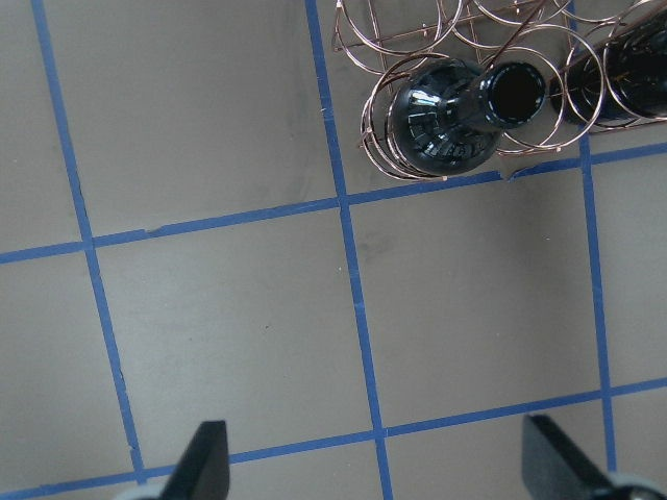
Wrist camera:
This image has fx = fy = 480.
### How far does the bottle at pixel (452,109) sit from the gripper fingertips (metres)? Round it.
0.18

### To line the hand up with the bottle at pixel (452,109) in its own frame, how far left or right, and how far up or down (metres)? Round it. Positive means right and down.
[0.05, -0.13]

